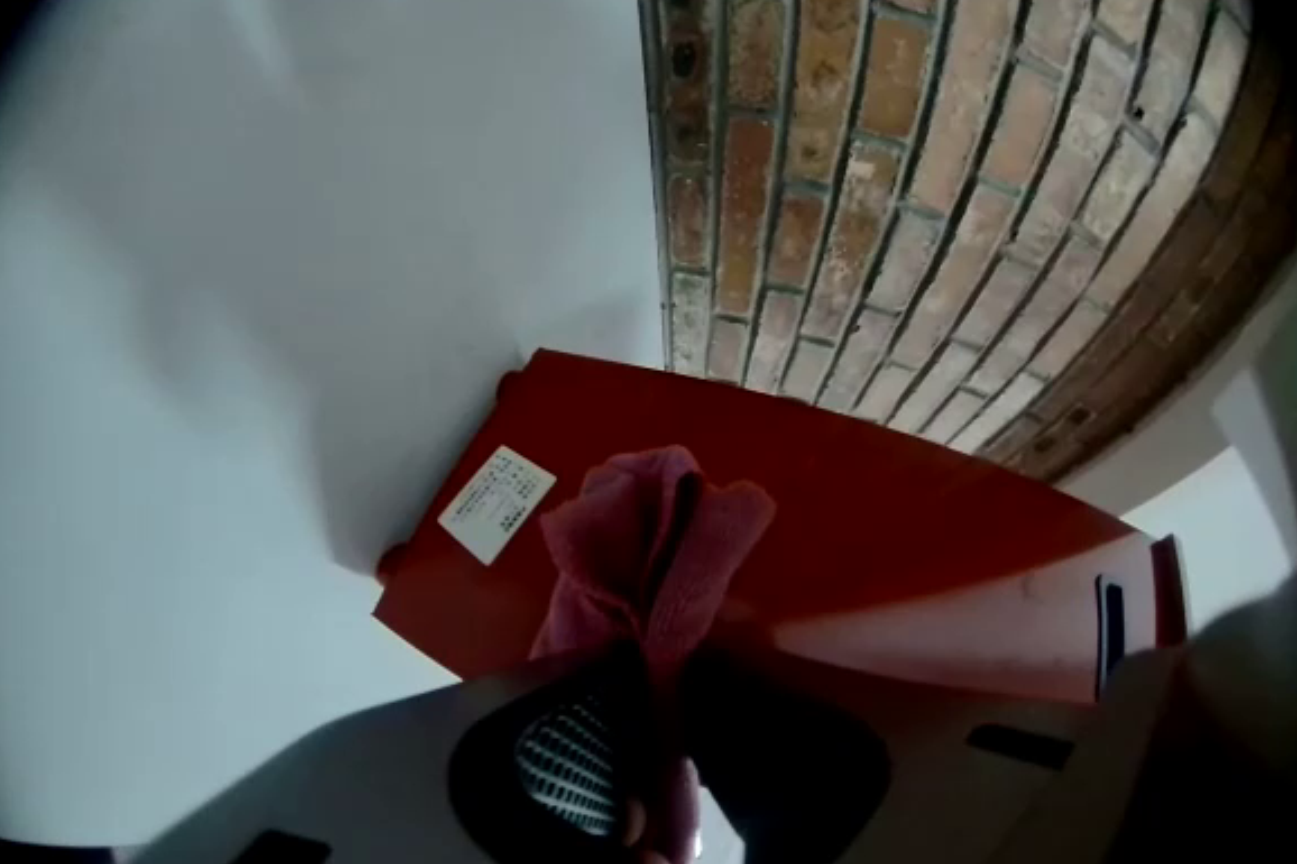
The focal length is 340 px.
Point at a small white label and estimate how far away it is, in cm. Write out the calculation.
Location: (497, 499)
Opposite edges: (461, 544), (529, 460)
Size in the image = sqrt((529 - 461)**2 + (544 - 460)**2) = 108 px
True size ~ 5.0 cm
Distance = focal length * true size / size in the image = 340 * 5.0 / 108 = 15.7 cm
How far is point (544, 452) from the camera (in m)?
0.161
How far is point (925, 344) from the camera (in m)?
0.335
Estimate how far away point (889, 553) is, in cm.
12.9
